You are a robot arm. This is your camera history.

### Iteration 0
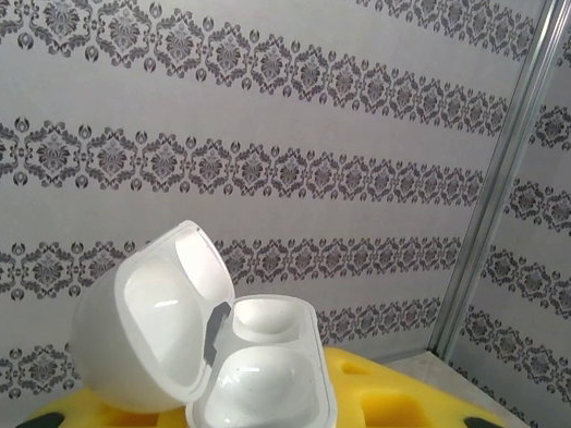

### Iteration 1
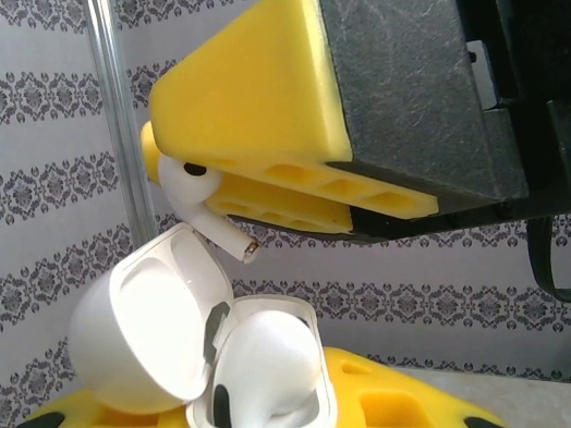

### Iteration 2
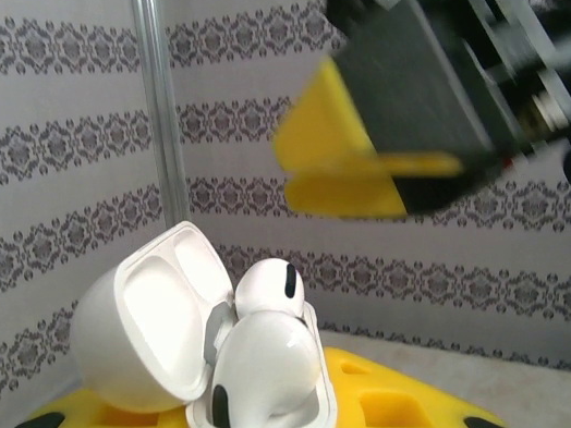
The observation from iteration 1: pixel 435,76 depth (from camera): 8.1 centimetres
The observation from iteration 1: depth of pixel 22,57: 59.1 centimetres
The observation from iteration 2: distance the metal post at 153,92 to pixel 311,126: 68.3 centimetres
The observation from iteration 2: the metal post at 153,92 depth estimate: 75.1 centimetres
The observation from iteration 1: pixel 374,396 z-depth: 6.9 centimetres
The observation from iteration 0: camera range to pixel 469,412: 6.6 centimetres
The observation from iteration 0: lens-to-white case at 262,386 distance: 6.9 centimetres
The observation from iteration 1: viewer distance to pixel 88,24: 70.6 centimetres
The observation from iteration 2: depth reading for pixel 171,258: 7.8 centimetres
